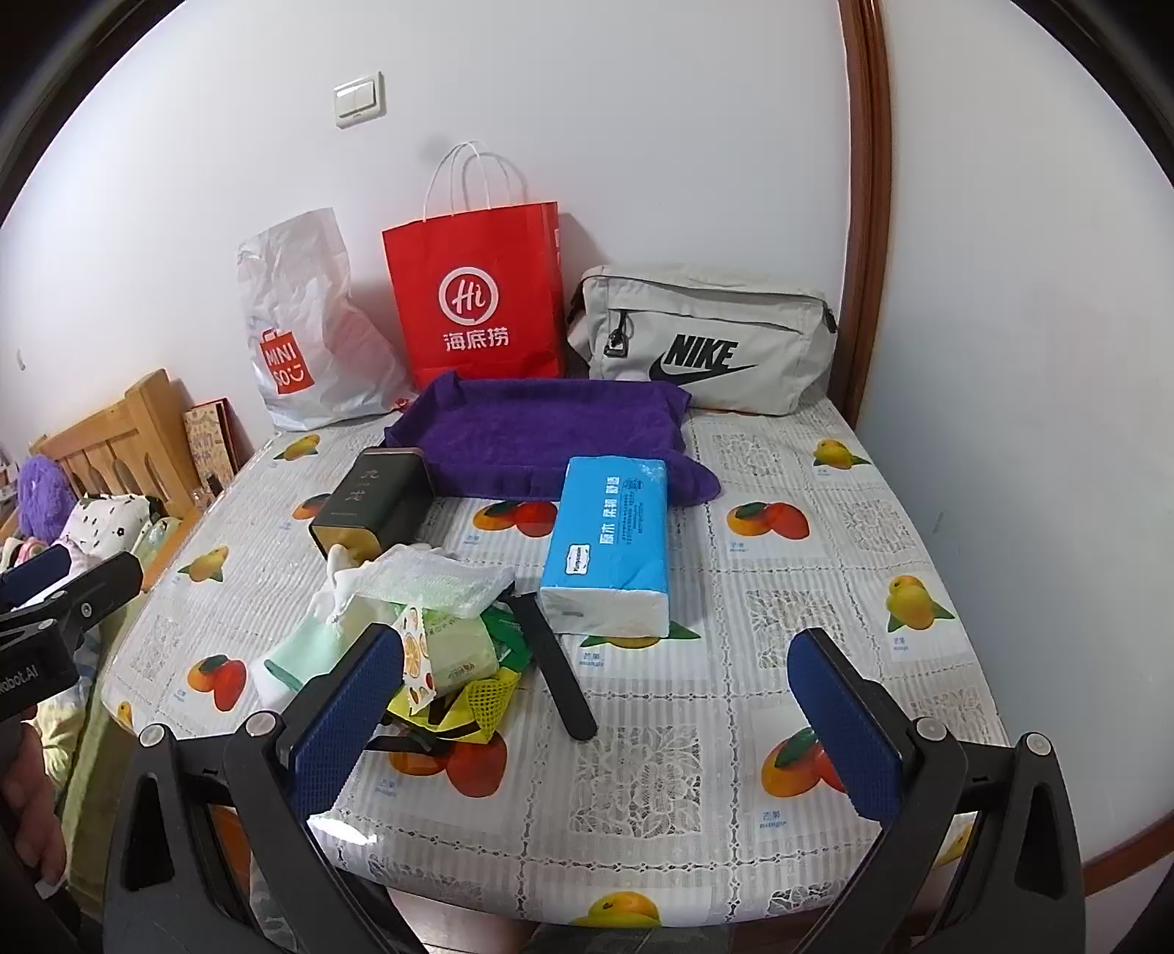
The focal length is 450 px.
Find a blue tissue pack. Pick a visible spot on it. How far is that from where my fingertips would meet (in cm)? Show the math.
Where the fingertips would meet: pixel (601, 623), depth ≈ 12.9 cm
Blue tissue pack: pixel (605, 577), depth ≈ 29.9 cm
Forward = object depth - fingertip depth = 29.9 - 12.9 = 17.0 cm
Right of the fingertips ≈ 0.4 cm
Down from the fingertips ≈ 1.6 cm
Total distance = √(forward² + right² + down²) = √(17.0² + 0.4² + 1.6²) = 17.1 cm
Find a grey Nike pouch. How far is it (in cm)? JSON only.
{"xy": [743, 343], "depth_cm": 53.8}
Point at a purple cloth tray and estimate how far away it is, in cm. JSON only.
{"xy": [491, 439], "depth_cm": 54.6}
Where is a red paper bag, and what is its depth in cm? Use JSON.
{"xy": [475, 279], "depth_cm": 53.8}
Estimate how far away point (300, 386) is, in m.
0.534
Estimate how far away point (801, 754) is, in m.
0.238
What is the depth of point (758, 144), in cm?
50.1
